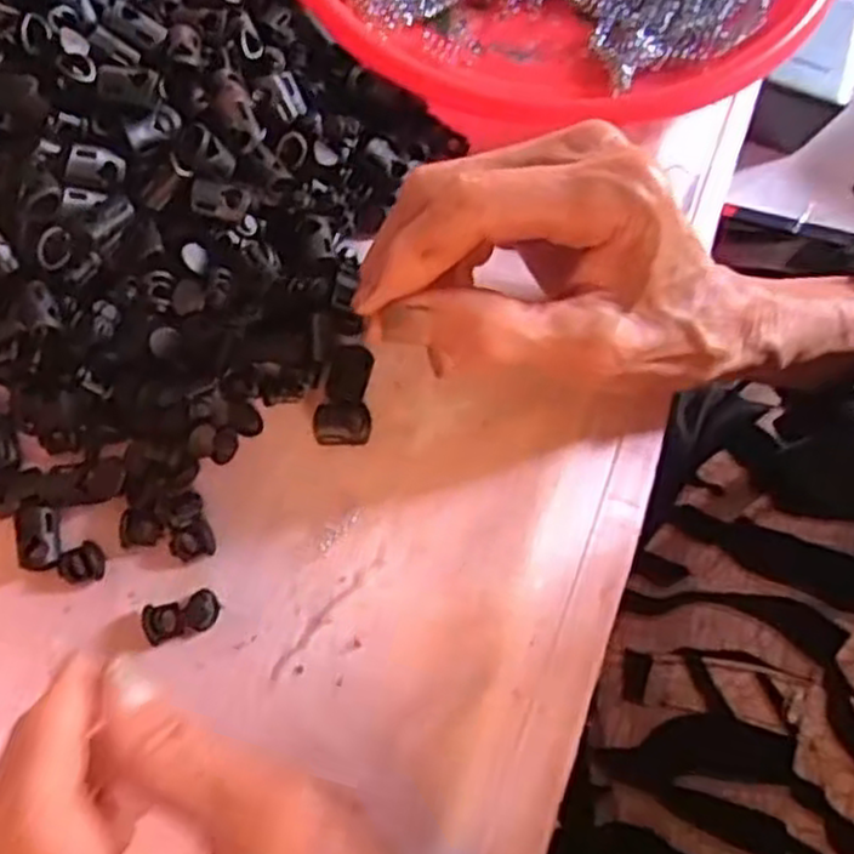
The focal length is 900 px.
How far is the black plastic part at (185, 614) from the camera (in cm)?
28.9
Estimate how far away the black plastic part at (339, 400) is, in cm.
31.0
